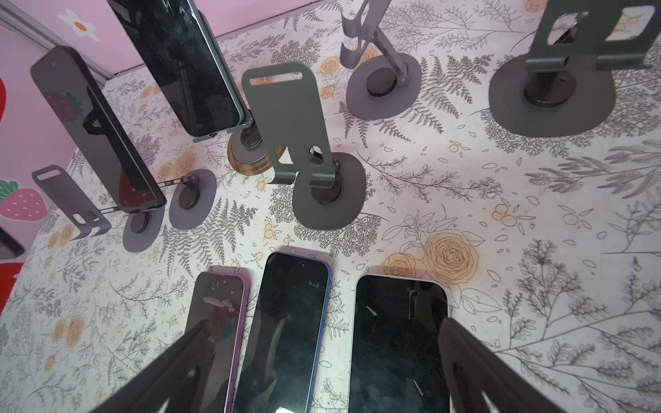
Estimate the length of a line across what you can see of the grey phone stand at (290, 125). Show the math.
Physical size ≈ 14.5 cm
Edge pixels: (259, 67), (344, 226)
Size in pixels = √((344 - 259)² + (226 - 67)²) = 180 px
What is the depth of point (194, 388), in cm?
8.2
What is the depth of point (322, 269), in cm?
21.2
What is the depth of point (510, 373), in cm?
6.5
